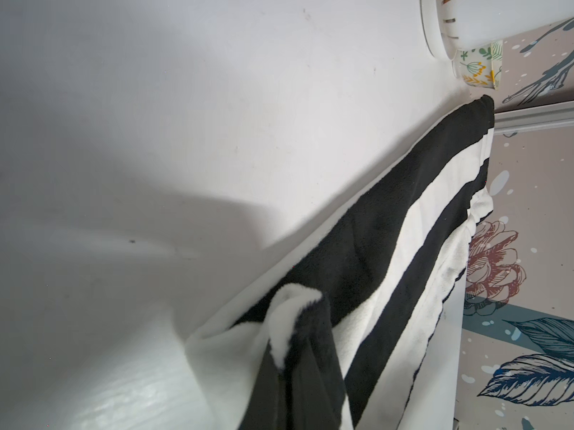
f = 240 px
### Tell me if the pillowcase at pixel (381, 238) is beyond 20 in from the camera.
No

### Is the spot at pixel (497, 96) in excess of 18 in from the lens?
Yes

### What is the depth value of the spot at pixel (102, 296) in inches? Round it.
Approx. 3 in

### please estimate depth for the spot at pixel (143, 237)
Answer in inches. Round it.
Approx. 4 in

